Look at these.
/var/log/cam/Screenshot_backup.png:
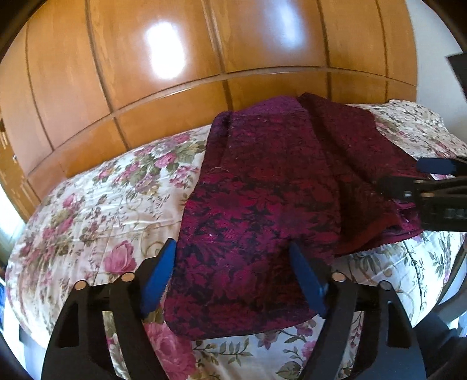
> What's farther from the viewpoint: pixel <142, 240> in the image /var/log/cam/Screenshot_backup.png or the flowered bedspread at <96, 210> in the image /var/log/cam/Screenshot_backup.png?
The flowered bedspread at <96, 210> in the image /var/log/cam/Screenshot_backup.png.
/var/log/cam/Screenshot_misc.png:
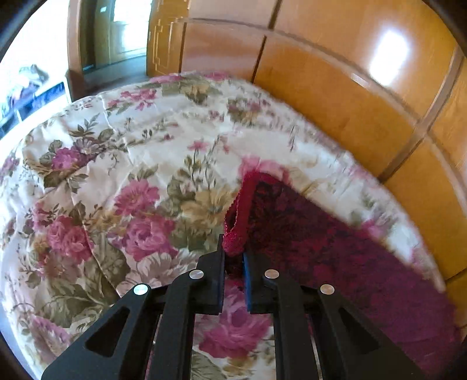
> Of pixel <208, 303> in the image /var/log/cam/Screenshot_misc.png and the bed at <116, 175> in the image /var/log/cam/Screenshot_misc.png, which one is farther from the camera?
The bed at <116, 175> in the image /var/log/cam/Screenshot_misc.png.
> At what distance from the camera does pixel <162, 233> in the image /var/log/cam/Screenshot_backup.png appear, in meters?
Approx. 0.230 meters.
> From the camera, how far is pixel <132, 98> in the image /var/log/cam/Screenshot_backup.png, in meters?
Approx. 0.477 meters.
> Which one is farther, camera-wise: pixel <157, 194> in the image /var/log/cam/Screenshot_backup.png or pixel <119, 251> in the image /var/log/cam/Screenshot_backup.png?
Pixel <157, 194> in the image /var/log/cam/Screenshot_backup.png.
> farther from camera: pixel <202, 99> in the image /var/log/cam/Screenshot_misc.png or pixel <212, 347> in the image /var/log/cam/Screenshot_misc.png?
Pixel <202, 99> in the image /var/log/cam/Screenshot_misc.png.
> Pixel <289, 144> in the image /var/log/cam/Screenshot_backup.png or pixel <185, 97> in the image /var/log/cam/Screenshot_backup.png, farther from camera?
Pixel <185, 97> in the image /var/log/cam/Screenshot_backup.png.
